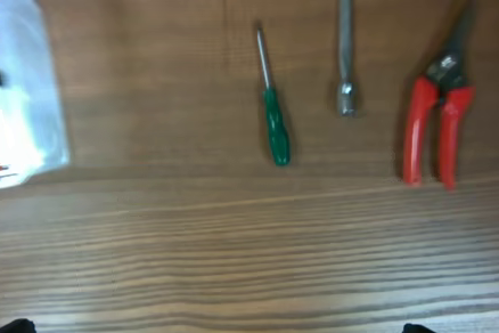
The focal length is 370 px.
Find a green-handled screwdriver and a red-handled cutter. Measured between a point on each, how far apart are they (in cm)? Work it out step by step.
Green-handled screwdriver: pixel (275, 121), depth: about 34.6 cm
Red-handled cutter: pixel (442, 89), depth: about 33.8 cm
Offset across the image: about 15.6 cm
Depth offset = 34.6 - 33.8 = 0.8 cm
Distance = sqrt(offset across the image^2 + depth offset^2) = sqrt(15.6^2 + 0.8^2) = 15.6 cm
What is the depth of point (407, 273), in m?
0.375
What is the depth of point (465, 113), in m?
0.351
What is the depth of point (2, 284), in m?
0.397
